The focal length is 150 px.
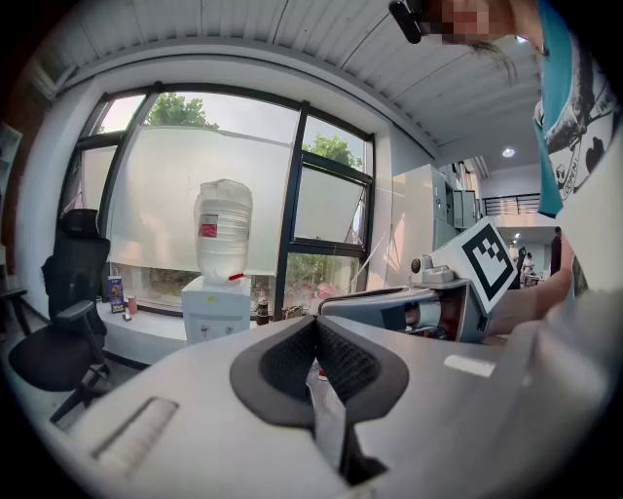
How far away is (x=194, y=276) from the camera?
3.247 feet

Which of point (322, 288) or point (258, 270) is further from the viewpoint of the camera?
point (322, 288)

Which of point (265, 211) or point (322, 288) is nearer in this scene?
point (265, 211)

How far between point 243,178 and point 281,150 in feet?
1.433

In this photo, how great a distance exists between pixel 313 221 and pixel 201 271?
39.71 inches

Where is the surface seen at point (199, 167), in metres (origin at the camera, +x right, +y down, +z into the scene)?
(-0.926, -0.646, 0.925)

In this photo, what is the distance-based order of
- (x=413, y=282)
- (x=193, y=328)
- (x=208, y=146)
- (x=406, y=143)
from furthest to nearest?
(x=406, y=143) > (x=208, y=146) > (x=193, y=328) > (x=413, y=282)

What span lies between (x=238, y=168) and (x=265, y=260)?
0.808 metres

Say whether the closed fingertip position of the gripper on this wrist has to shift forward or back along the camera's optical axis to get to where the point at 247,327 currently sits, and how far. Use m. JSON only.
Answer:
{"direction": "forward", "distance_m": 0.461}

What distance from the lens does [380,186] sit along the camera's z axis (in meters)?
1.425

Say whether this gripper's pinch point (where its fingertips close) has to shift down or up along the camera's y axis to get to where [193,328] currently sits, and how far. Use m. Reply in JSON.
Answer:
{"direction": "down", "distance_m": 0.299}

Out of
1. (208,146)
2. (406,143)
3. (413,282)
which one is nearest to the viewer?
(413,282)

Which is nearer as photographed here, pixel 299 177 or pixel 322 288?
pixel 299 177

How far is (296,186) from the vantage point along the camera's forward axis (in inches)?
45.91

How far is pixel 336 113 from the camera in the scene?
4.231 feet

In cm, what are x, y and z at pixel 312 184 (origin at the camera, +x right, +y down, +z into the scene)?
(-0.3, -58.4, 131.8)

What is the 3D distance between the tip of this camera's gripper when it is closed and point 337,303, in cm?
2.1

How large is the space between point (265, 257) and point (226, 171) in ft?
2.596

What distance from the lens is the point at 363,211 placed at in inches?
61.72

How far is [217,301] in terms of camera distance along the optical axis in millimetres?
516

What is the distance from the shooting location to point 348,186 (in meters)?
1.482

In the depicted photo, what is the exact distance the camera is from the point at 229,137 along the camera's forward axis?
990 mm

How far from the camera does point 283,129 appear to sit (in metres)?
1.165

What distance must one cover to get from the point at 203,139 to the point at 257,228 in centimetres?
92.7

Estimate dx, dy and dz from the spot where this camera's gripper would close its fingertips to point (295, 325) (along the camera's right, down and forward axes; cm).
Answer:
(-2.0, -0.2, -2.1)

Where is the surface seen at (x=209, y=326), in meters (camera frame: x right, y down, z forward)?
(-0.447, 0.343, 0.510)

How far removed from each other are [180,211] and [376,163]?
77.74 inches
